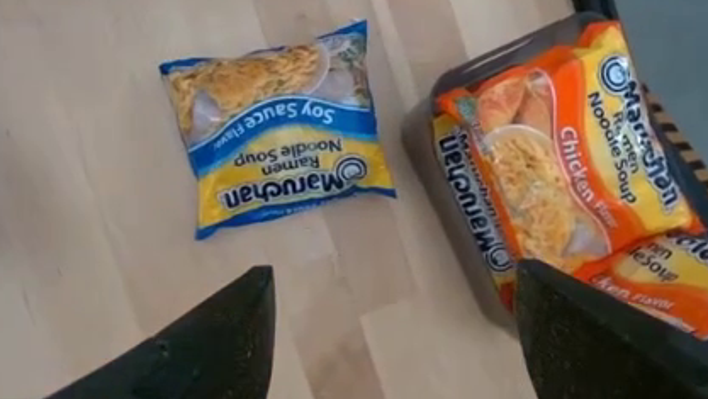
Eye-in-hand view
How do the point at (x=690, y=124) and the point at (x=557, y=104) compare, which is closer to the camera?
Answer:
The point at (x=557, y=104).
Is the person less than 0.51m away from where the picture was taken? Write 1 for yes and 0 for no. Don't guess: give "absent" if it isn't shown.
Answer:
absent
Determine the distance from the point at (x=85, y=82) to the point at (x=342, y=85).
Answer:
0.167m.
How far is the point at (x=370, y=277) away from the loose blue-and-yellow packet @ (x=275, y=126)? Don't guess: give "absent" if it isn't shown.
Answer:
0.127m.
